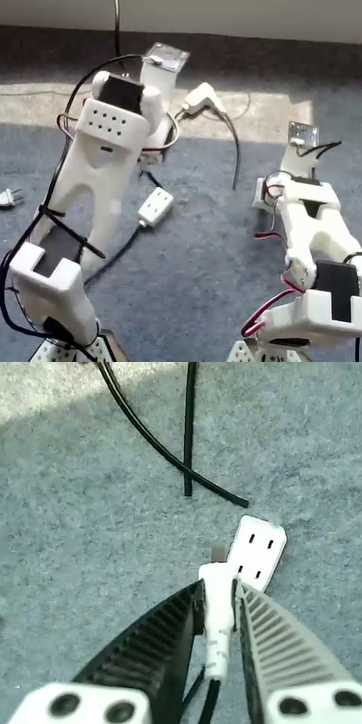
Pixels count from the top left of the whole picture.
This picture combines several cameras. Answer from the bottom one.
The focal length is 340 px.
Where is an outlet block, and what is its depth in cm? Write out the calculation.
Location: (256, 551)
Edge pixels: (232, 544), (279, 561)
Span in pixels = √((279 − 232)² + (561 − 544)²) = 50 px
Physical span ≈ 3.1 cm
Depth = focal length × physical span / span in pixels = 340 × 3.1 / 50 = 21.1 cm
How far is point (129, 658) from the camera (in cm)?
9.0
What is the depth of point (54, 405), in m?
0.209
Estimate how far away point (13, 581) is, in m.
0.240
